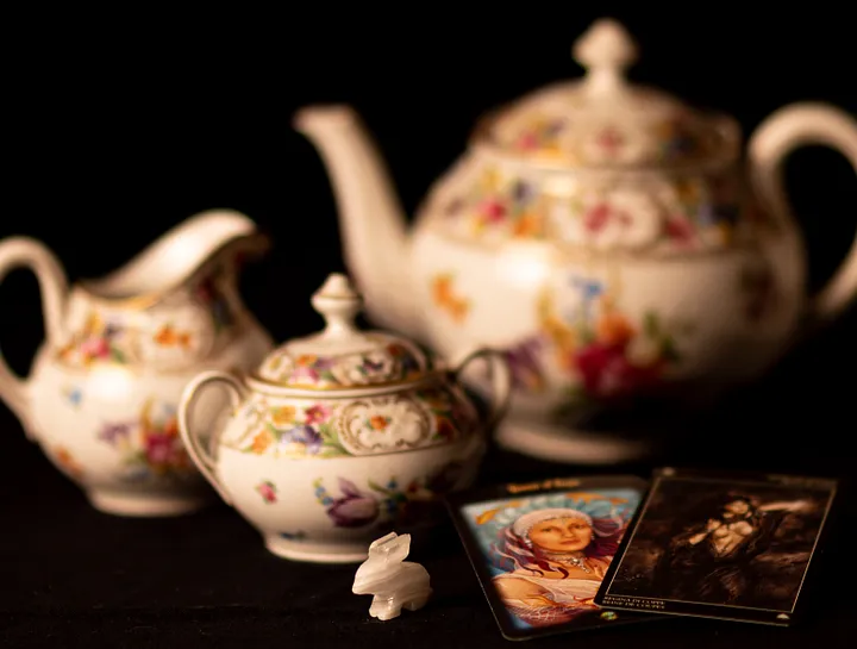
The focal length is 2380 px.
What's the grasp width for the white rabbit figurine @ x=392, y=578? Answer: ~2.8 cm
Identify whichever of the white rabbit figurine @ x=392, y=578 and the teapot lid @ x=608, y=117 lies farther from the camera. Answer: The teapot lid
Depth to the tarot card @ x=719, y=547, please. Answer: ~83.6 cm
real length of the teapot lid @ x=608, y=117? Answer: ~10.5 cm
